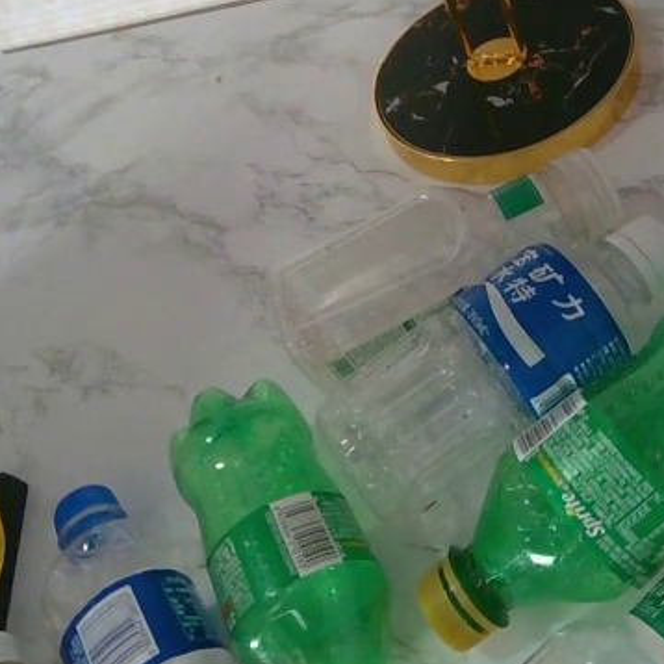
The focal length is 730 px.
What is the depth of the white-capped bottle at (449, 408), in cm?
29.4
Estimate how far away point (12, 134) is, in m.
0.646
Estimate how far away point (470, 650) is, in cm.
27.1
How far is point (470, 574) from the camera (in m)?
0.261
